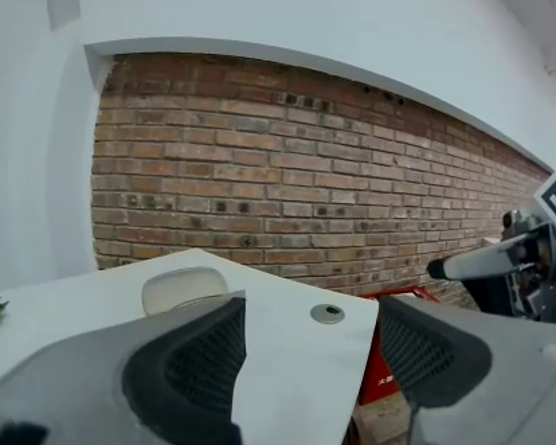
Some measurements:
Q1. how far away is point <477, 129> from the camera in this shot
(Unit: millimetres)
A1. 814 mm.

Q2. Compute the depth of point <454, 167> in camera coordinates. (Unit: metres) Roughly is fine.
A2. 0.82 m.

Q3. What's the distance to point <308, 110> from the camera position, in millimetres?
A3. 689 mm.

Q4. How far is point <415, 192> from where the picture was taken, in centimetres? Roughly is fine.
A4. Depth: 81 cm.

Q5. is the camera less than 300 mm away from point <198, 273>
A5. No

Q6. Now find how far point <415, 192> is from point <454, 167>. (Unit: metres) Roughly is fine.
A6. About 0.35 m apart.

